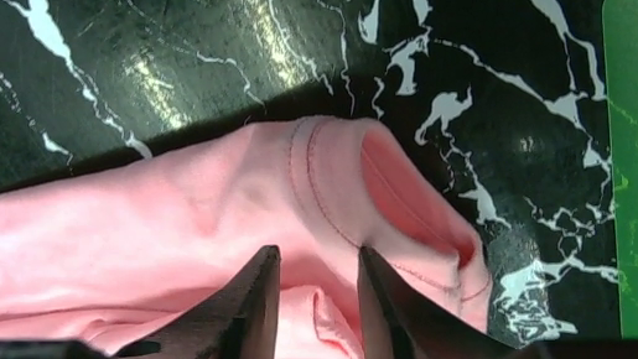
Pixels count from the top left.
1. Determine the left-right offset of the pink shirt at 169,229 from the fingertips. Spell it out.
left six centimetres
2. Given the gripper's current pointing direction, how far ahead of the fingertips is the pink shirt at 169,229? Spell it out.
three centimetres
